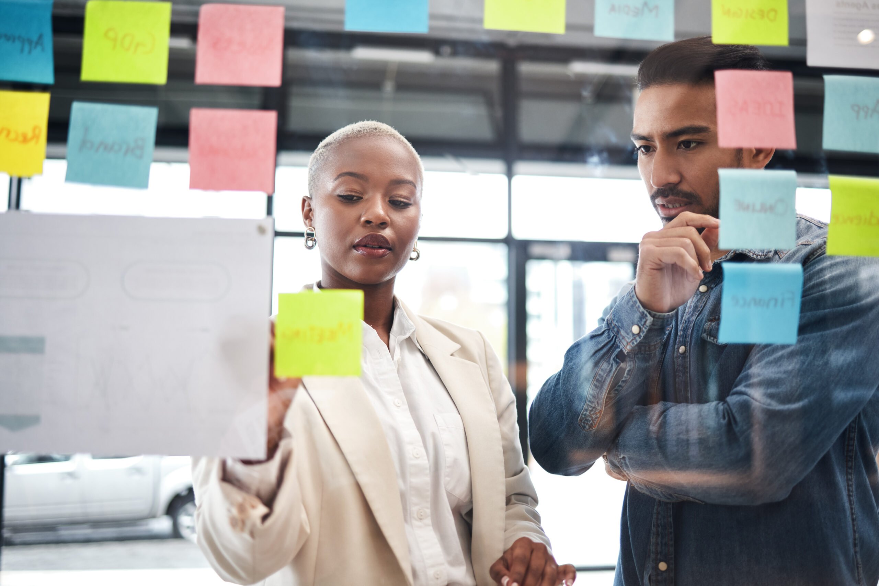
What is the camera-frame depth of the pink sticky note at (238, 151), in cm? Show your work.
Edges: (188, 151), (275, 151)
Actual size across the view ~ 10.7 cm
Apparent size = 275 - 188 = 87 px
Focal length ~ 580 px
Distance from the camera = focal length * actual size / apparent size = 580 * 10.7 / 87 = 71.3 cm
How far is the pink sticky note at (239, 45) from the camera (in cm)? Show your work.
Edges: (196, 45), (283, 45)
Actual size across the view ~ 10.9 cm
Apparent size = 283 - 196 = 87 px
Distance from the camera = focal length * actual size / apparent size = 580 * 10.9 / 87 = 72.7 cm
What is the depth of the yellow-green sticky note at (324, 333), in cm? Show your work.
Edges: (318, 288), (318, 375)
Actual size across the view ~ 10.4 cm
Apparent size = 375 - 288 = 87 px
Distance from the camera = focal length * actual size / apparent size = 580 * 10.4 / 87 = 69.3 cm
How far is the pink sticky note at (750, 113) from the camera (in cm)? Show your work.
Edges: (716, 109), (794, 109)
Actual size across the view ~ 10.3 cm
Apparent size = 794 - 716 = 78 px
Distance from the camera = focal length * actual size / apparent size = 580 * 10.3 / 78 = 76.6 cm
